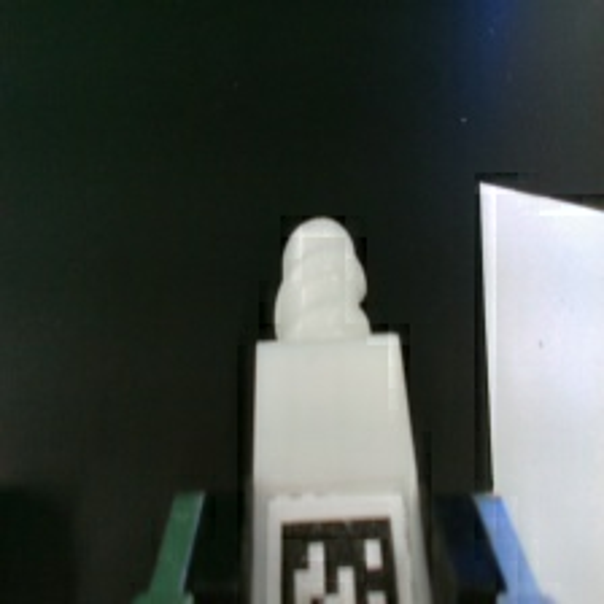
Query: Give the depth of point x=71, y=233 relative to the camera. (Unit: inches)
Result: 6 in
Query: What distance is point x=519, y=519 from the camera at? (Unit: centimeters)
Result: 11 cm
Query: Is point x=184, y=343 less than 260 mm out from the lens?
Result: yes
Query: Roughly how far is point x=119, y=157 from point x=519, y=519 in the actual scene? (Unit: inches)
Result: 6 in
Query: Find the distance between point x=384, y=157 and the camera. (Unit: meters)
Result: 0.16 m
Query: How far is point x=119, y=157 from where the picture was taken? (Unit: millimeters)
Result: 156 mm
